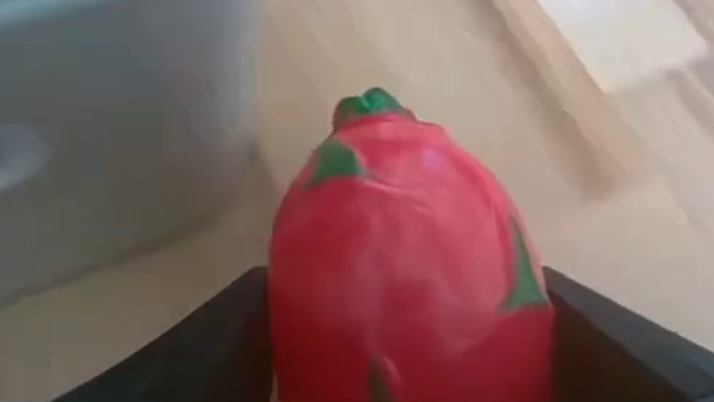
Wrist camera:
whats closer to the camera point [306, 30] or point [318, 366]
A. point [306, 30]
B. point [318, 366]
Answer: B
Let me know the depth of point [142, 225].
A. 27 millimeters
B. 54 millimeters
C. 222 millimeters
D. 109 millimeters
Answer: D
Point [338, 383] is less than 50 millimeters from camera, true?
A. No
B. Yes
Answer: A
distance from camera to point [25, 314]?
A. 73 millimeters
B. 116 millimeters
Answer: B
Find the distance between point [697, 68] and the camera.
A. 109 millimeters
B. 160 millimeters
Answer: B
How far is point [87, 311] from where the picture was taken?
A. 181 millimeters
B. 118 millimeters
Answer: B
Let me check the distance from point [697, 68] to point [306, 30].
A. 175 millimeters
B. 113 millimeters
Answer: B
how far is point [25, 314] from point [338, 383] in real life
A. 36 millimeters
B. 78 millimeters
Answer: B
